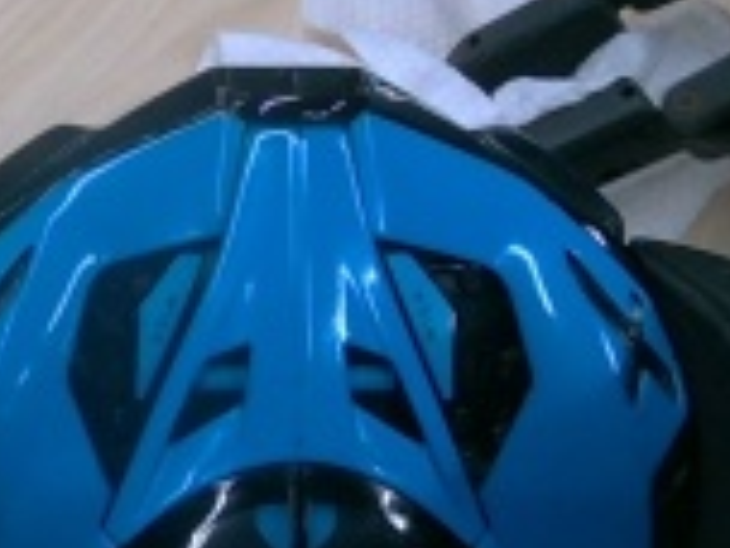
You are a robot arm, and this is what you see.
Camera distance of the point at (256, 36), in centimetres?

approx. 26.1 centimetres

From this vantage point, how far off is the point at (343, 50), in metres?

approx. 0.265 metres

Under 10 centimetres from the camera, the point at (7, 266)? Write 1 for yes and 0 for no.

1

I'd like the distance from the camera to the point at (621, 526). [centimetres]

approx. 7.9 centimetres

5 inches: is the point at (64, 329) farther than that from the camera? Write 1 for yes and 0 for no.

0

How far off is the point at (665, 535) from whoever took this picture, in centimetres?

approx. 8.3 centimetres

